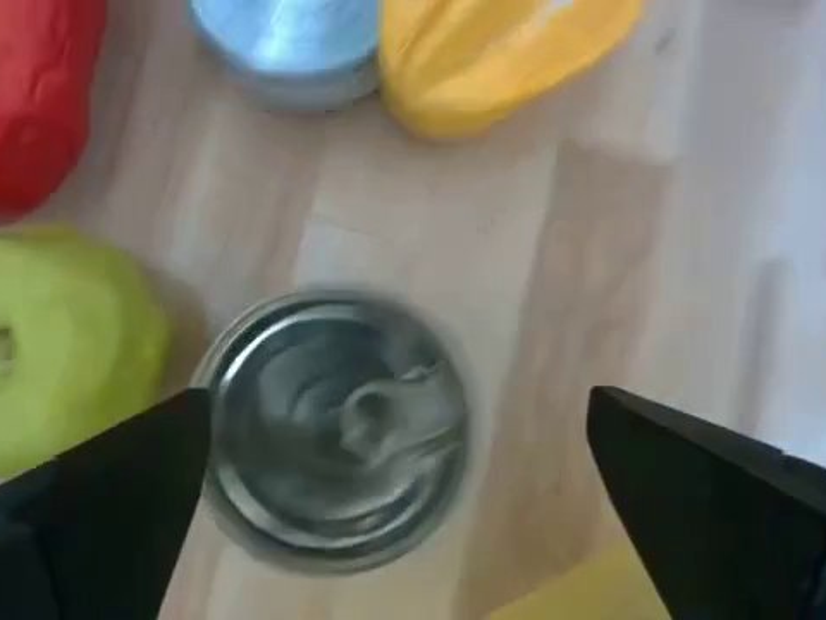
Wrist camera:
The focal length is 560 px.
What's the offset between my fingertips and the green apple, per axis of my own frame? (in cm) 9 centimeters left, 0 centimeters up, 3 centimeters forward.
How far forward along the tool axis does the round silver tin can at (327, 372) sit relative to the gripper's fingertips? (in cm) About 5 centimeters.
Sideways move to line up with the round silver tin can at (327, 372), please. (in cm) 2 centimeters left.
